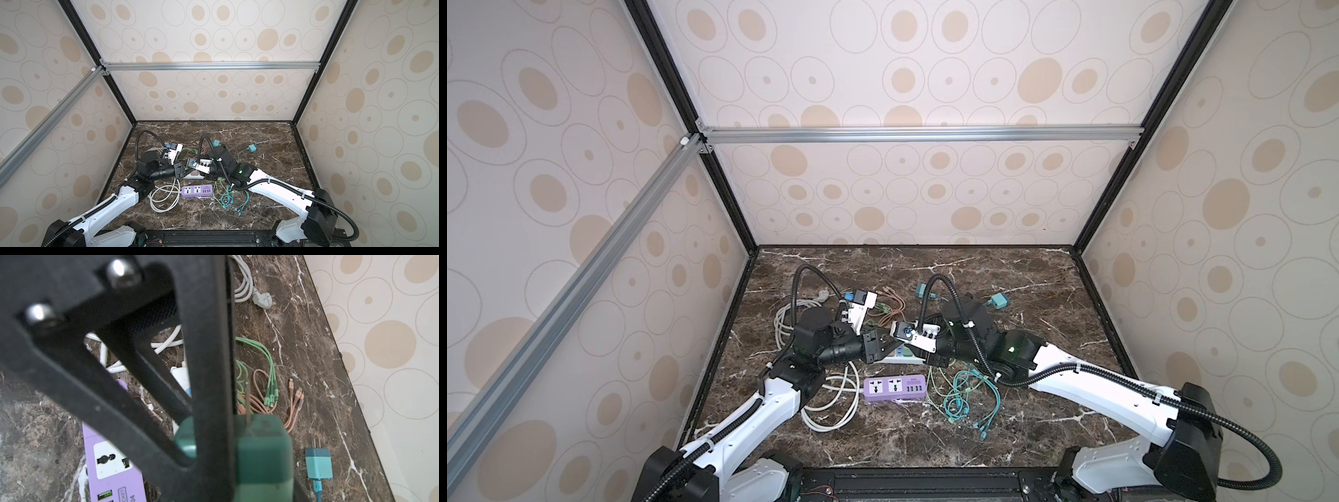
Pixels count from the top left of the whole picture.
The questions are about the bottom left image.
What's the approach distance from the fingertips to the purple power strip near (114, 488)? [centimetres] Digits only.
8.8
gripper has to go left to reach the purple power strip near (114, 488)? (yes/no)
yes
